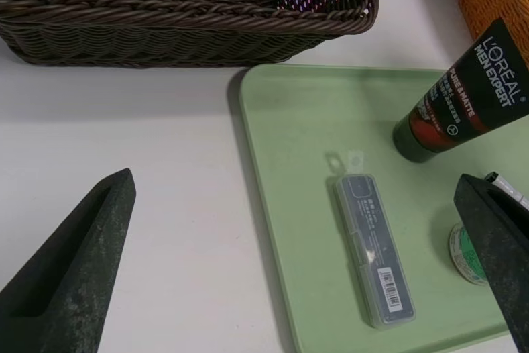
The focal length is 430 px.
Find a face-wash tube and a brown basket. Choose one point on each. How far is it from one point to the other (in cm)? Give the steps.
Face-wash tube: pixel (485, 94), depth ≈ 33.2 cm
Brown basket: pixel (134, 10), depth ≈ 25.8 cm
Offset in the image plane ≈ 25.2 cm
Depth offset = 33.2 − 25.8 = 7.4 cm
Straight-line distance = √(offset in the image plane² + depth offset²) = √(25.2² + 7.4²) = 26.3 cm
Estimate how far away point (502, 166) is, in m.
0.454
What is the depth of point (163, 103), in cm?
35.1
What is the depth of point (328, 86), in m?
0.414
